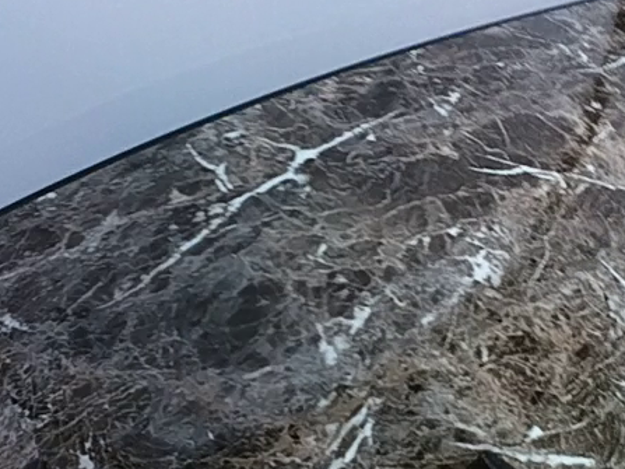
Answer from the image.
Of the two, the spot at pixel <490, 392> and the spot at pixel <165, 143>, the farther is the spot at pixel <165, 143>.
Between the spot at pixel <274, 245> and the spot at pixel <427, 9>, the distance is 0.355 m.
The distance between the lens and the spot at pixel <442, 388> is 0.253 m.
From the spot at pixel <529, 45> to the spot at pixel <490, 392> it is 0.424 m.
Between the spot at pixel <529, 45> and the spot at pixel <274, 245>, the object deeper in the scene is the spot at pixel <529, 45>.
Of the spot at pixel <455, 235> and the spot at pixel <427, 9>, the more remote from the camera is the spot at pixel <427, 9>.
